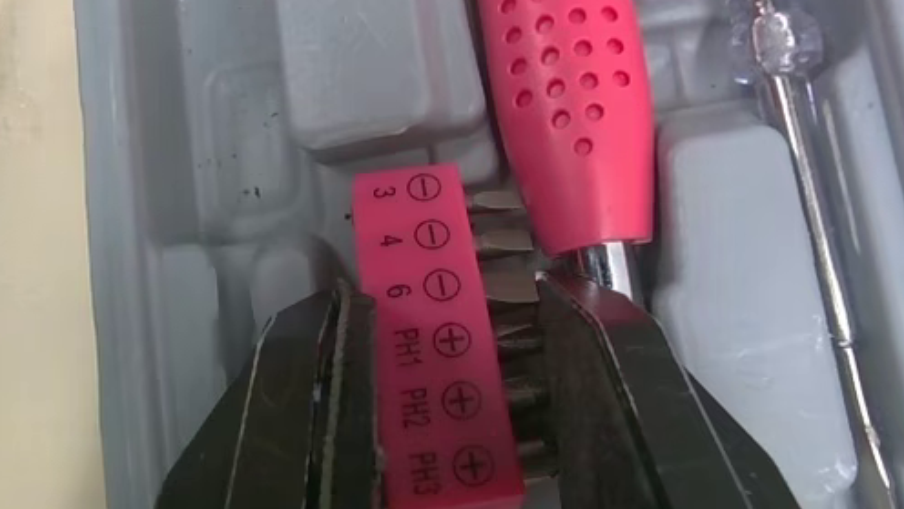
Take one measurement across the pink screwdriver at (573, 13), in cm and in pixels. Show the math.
Real size ≈ 2.1 cm
Edge pixels: (482, 29), (633, 4)
Size in the image = √((633 − 482)² + (29 − 4)²) = 153 px
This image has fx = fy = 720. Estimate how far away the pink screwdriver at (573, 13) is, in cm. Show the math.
Distance = focal length × real size / size in the image = 720 × 2.1 / 153 = 9.9 cm
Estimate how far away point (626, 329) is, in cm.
8.0
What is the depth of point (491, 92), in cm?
10.6
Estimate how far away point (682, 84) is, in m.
0.10
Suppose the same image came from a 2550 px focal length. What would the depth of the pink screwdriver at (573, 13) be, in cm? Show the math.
Distance = focal length × real size / size in the image = 2550 × 2.1 / 153 = 35.0 cm
